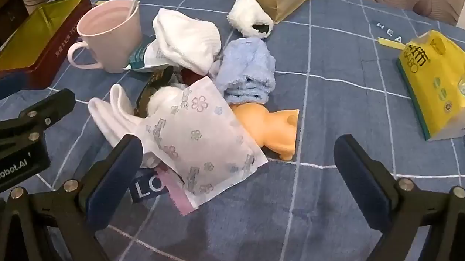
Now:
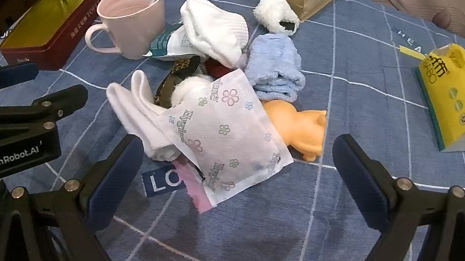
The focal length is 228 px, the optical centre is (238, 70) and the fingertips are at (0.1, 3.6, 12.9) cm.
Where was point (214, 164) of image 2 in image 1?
[191, 168]
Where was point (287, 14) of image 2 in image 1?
[260, 17]
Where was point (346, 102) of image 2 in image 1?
[323, 100]
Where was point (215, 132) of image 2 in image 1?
[188, 137]
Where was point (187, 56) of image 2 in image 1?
[162, 67]
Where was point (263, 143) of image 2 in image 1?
[236, 146]
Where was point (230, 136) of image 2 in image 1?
[202, 140]
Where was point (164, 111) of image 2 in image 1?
[141, 121]
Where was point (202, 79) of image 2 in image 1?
[175, 88]
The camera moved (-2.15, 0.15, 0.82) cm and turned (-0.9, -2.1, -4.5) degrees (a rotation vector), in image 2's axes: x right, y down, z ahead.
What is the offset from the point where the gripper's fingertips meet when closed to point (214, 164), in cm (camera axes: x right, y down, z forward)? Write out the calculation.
Same point in image 1: (191, 168)
Lens distortion: too large to triangulate
Depth by eye ≈ 17.3 cm
Right of the camera ≈ -1.9 cm
Down from the camera ≈ 7.6 cm
From the fingertips = (right, down, depth) - fingertips = (-1.9, 7.6, 17.3) - (0.1, 3.6, 12.9) = (-2.0, 4.0, 4.4) cm
Between the fingers? no
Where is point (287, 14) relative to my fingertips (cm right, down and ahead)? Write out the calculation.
Same point in image 1: (260, 17)
Lens distortion: too large to triangulate
Depth by eye ≈ 32.8 cm
Right of the camera ≈ 7.4 cm
Down from the camera ≈ -8.3 cm
From the fingertips = (right, down, depth) - fingertips = (7.4, -8.3, 32.8) - (0.1, 3.6, 12.9) = (7.3, -11.9, 19.9) cm
Between the fingers? no
